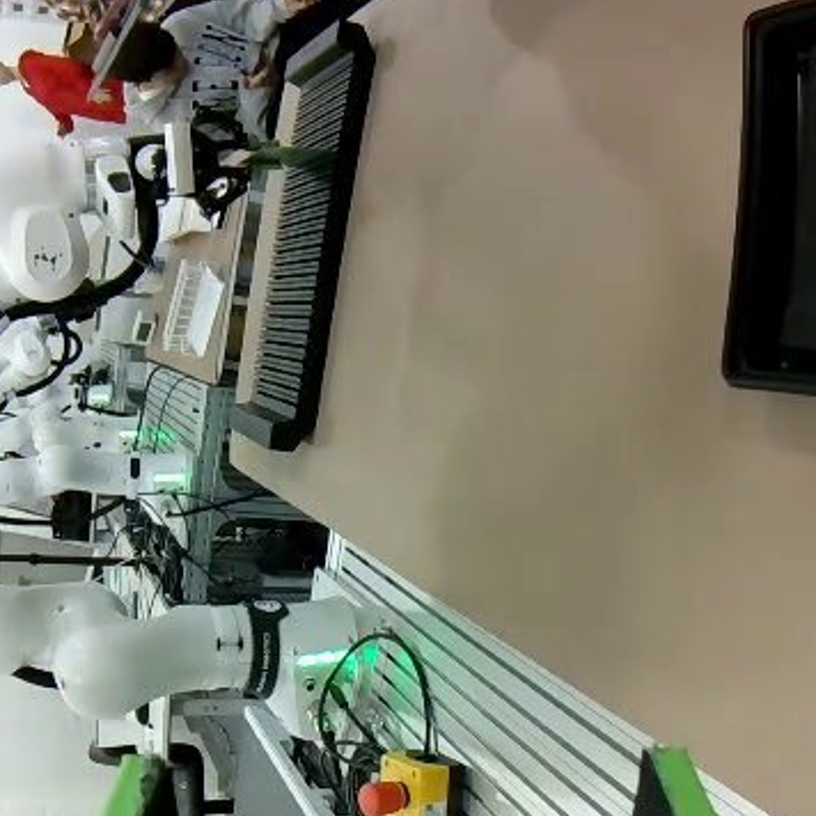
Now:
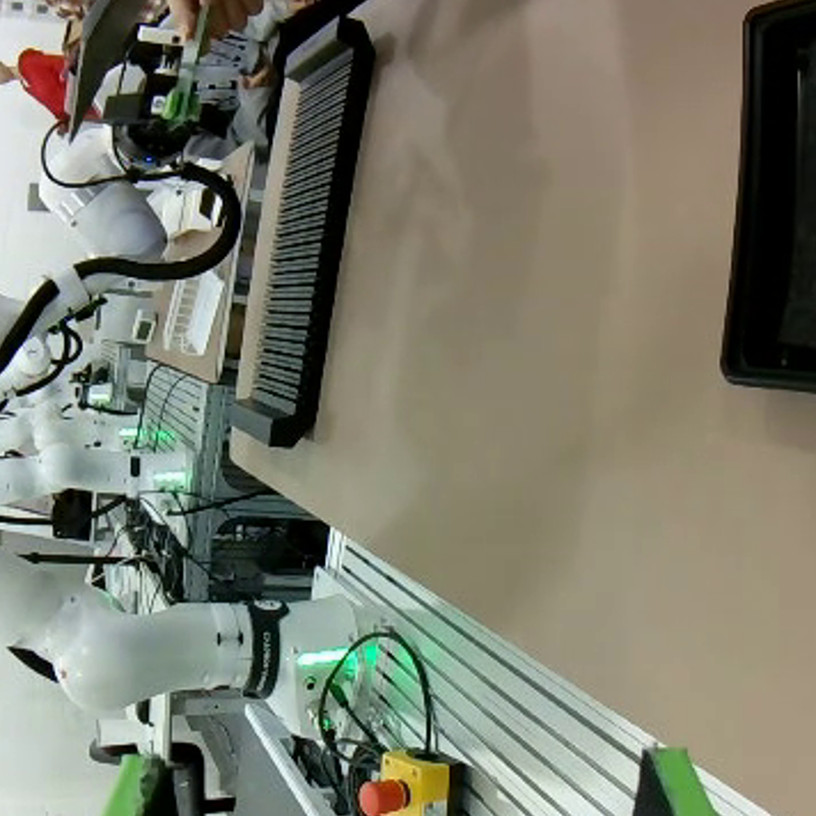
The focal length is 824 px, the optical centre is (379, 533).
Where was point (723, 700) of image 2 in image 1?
[723, 701]
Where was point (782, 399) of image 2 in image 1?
[783, 402]
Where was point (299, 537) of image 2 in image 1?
[298, 538]
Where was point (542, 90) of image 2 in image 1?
[543, 93]
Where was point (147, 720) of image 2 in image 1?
[146, 722]
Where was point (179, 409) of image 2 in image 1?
[179, 410]
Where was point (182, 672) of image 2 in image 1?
[181, 675]
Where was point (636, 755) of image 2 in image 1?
[635, 756]
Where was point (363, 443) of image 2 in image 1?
[363, 445]
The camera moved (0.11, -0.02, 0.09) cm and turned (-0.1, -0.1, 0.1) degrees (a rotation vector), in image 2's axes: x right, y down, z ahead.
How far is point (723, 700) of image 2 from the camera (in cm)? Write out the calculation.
Same point in image 1: (723, 701)
Lens distortion: too large to triangulate
Depth ≈ 37.0 cm
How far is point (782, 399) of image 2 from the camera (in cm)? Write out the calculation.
Same point in image 1: (783, 402)
Lens distortion: too large to triangulate
Depth ≈ 34.4 cm
